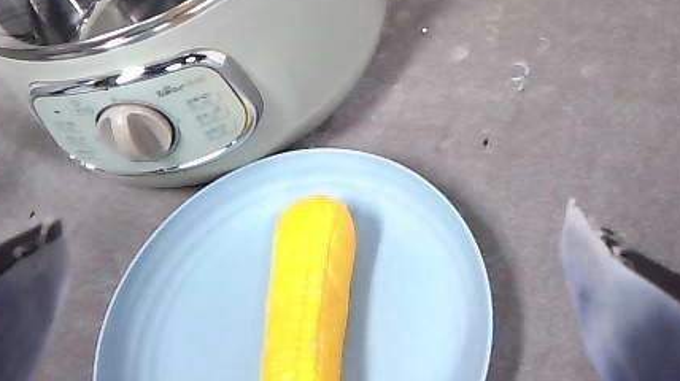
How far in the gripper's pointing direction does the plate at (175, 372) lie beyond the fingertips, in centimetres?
17.8

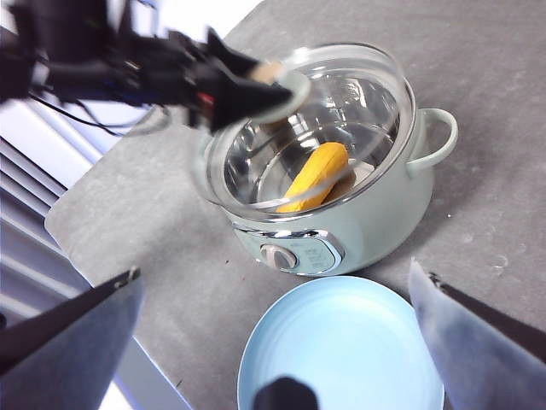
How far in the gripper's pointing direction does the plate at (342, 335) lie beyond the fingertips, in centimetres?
21.3

